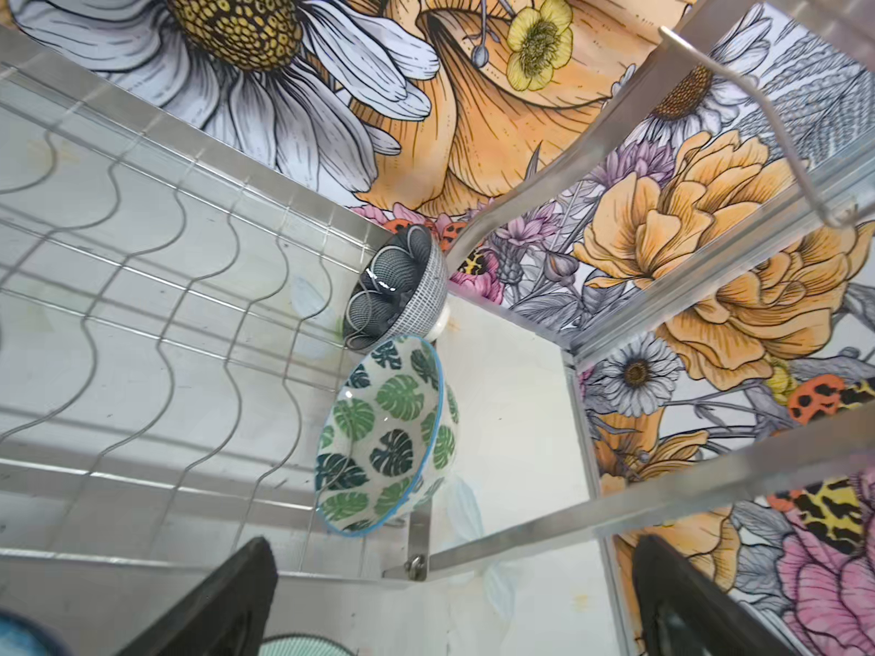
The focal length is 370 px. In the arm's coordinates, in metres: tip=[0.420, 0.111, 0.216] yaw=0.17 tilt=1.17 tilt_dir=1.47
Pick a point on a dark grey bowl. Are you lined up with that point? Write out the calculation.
Dark grey bowl: at (394, 290)
Spot straight below the gripper: (288, 599)
Offset right in the picture: about 0.039 m
Offset up in the picture: about 0.239 m
Picture right, in the arm's axes = (cos(yaw), sin(yaw)) = (cos(0.17), sin(0.17)) = (0.986, 0.169)
Picture up, in the arm's axes = (-sin(yaw), cos(yaw)) = (-0.169, 0.986)
Move = offset right * picture right + offset up * picture up = 0.039 * (0.986, 0.169) + 0.239 * (-0.169, 0.986) = (-0.002, 0.242) m
New position = tip + move = (0.420, 0.111) + (-0.002, 0.242) = (0.418, 0.353) m
Distance to move = sqrt((-0.002)^2 + 0.242^2) = 0.242 m
Lined up (within 0.02 m)? 0.242 >= 0.02, so no
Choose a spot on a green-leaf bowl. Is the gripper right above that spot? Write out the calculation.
Green-leaf bowl: at (389, 449)
Spot straight below the gripper: (288, 599)
Offset right in the picture: about 0.050 m
Offset up in the picture: about 0.092 m
Picture right, in the arm's axes = (cos(yaw), sin(yaw)) = (cos(0.17), sin(0.17)) = (0.986, 0.169)
Picture up, in the arm's axes = (-sin(yaw), cos(yaw)) = (-0.169, 0.986)
Move = offset right * picture right + offset up * picture up = 0.050 * (0.986, 0.169) + 0.092 * (-0.169, 0.986) = (0.034, 0.099) m
New position = tip + move = (0.420, 0.111) + (0.034, 0.099) = (0.454, 0.210) m
Distance to move = sqrt(0.034^2 + 0.099^2) = 0.105 m
Lined up (within 0.02 m)? 0.105 >= 0.02, so no
